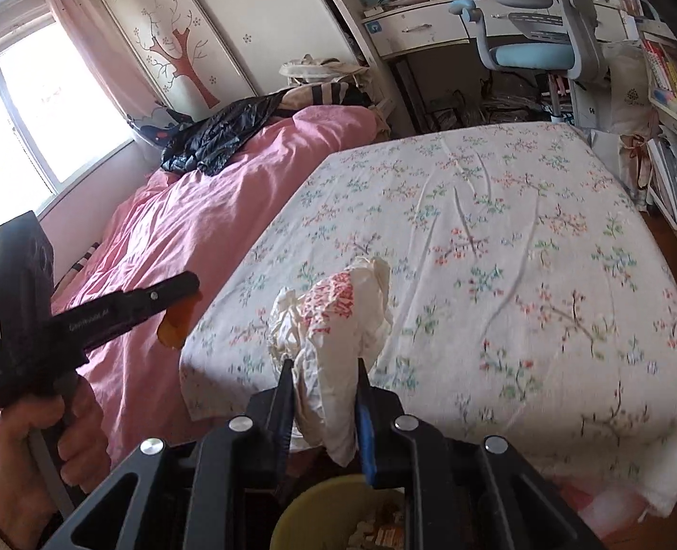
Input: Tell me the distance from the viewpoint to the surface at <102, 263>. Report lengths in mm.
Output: 835 millimeters
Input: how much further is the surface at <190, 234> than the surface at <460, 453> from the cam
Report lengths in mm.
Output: 367 millimeters
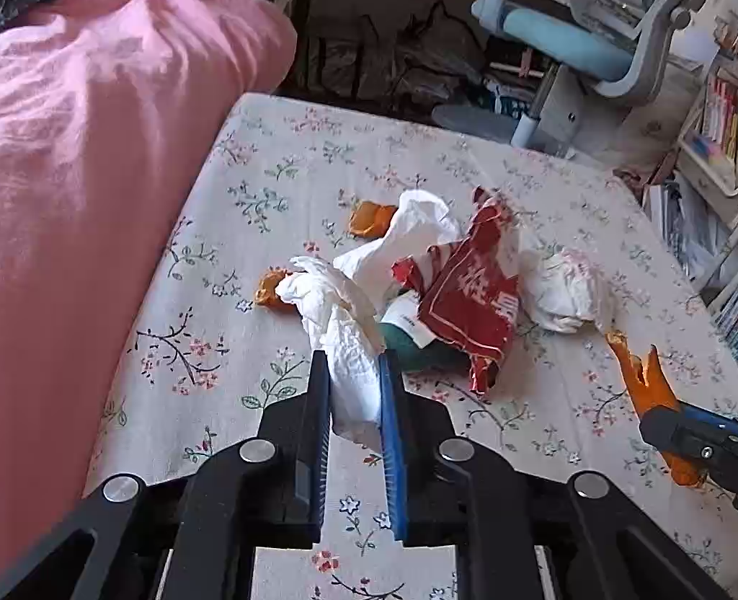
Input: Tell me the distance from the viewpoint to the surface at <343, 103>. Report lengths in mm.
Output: 1425 millimeters
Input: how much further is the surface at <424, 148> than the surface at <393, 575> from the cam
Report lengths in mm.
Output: 263 millimeters
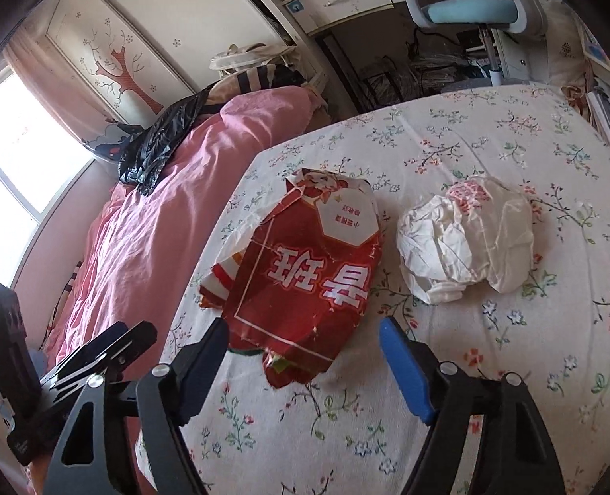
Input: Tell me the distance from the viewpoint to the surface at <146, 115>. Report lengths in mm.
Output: 1160 millimeters
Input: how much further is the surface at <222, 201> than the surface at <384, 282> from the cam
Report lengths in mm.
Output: 204 millimeters
